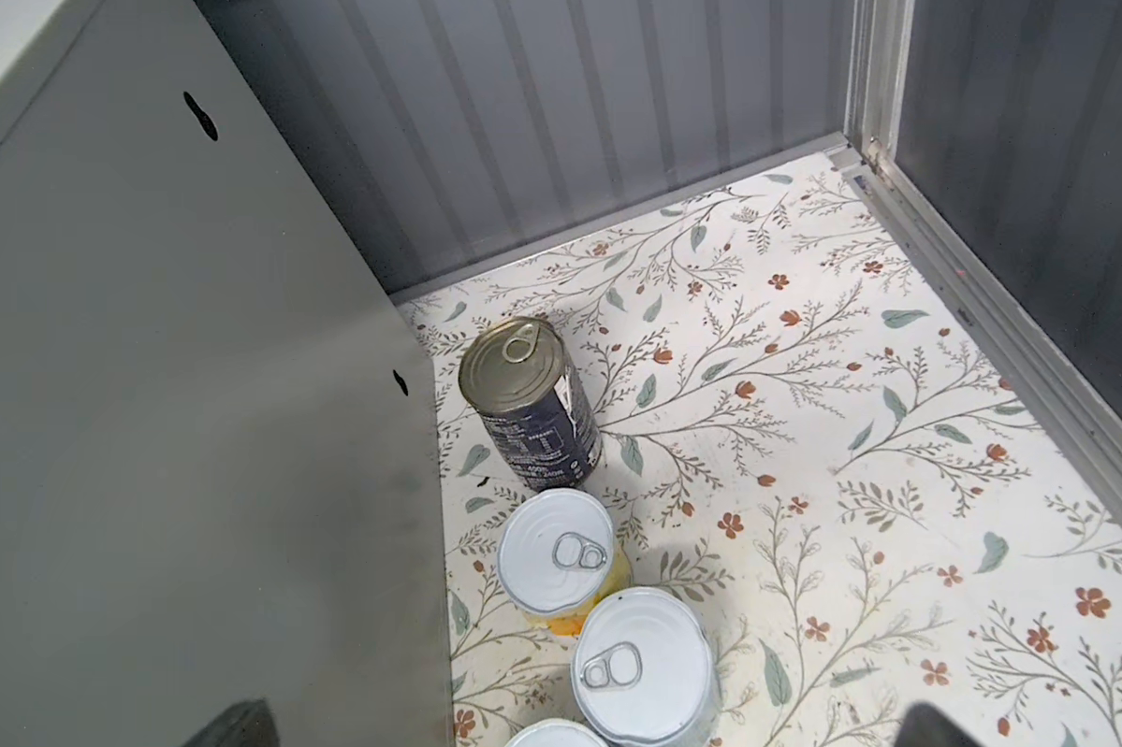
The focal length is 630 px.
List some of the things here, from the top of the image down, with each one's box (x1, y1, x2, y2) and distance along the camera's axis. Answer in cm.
1. dark tin can: [459, 317, 602, 492], 40.8 cm
2. white-lidded tin can: [497, 488, 633, 637], 38.1 cm

